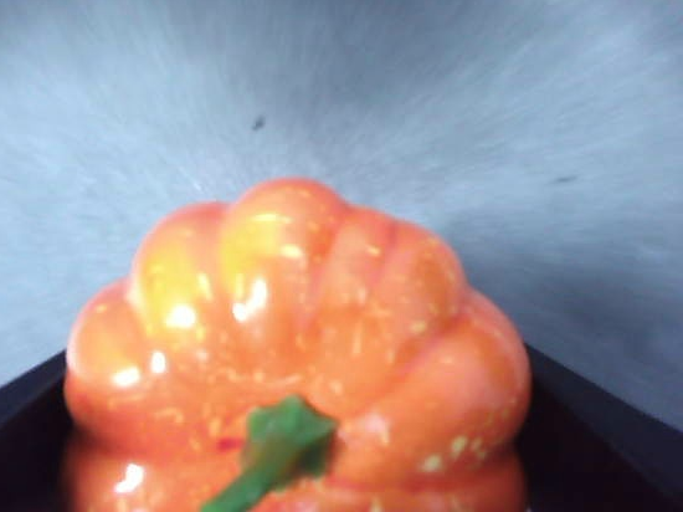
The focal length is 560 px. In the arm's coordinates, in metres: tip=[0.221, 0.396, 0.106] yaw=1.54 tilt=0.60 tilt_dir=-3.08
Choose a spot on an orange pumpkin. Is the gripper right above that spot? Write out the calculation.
Orange pumpkin: pixel (258, 300)
Spot straight below the gripper: (299, 346)
Gap right in the picture: about -0.003 m
Gap up in the picture: about 0.006 m
Picture right, in the arm's axes = (cos(yaw), sin(yaw)) = (cos(1.54), sin(1.54)) = (0.031, 1.000)
Picture up, in the arm's axes = (-sin(yaw), cos(yaw)) = (-1.000, 0.031)
Move = gap right * picture right + gap up * picture up = -0.003 * (0.031, 1.000) + 0.006 * (-1.000, 0.031) = (-0.006, -0.003) m
Target = tip + move = (0.221, 0.396) + (-0.006, -0.003) = (0.215, 0.393) m
Distance to move = sqrt((-0.006)^2 + (-0.003)^2) = 0.007 m
Lined up (within 0.02 m)? 0.007 < 0.02, so yes
